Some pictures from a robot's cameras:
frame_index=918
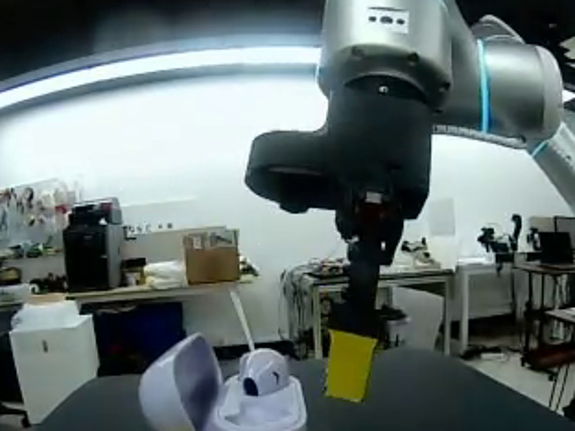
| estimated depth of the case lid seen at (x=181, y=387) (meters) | 0.1 |
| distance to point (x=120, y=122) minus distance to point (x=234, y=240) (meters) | 0.6 |
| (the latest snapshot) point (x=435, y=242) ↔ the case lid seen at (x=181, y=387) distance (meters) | 2.9 |
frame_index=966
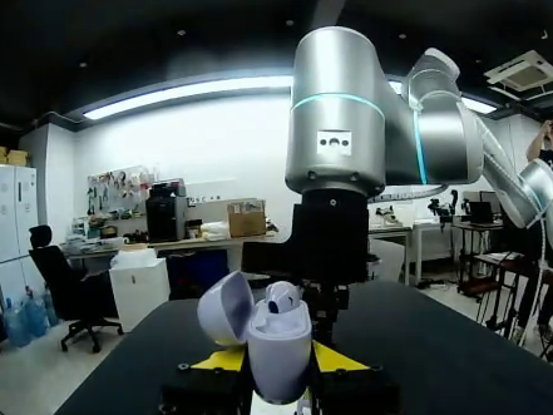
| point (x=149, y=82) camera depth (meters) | 2.9 |
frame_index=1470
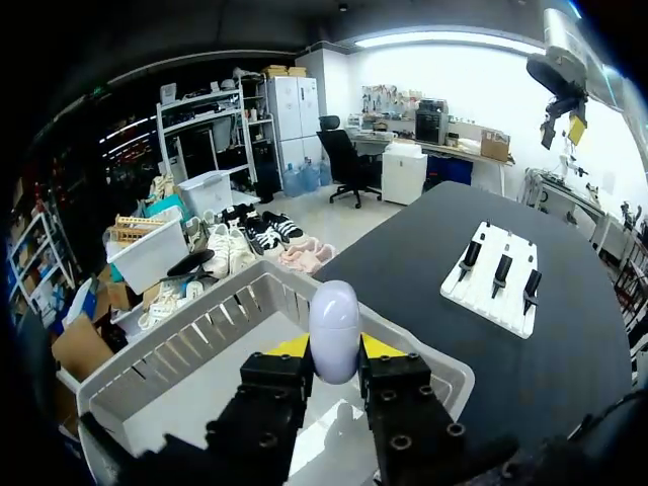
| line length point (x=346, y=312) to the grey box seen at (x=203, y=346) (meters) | 0.2 |
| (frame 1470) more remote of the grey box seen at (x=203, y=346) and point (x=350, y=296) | grey box seen at (x=203, y=346) |
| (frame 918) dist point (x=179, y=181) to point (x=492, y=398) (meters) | 2.9 |
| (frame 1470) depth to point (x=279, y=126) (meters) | 2.6 |
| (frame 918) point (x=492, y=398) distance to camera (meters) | 0.4 |
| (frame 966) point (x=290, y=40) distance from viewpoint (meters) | 2.7 |
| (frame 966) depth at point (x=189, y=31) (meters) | 2.4 |
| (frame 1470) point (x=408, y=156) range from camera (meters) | 2.0 |
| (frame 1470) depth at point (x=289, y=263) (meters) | 0.6 |
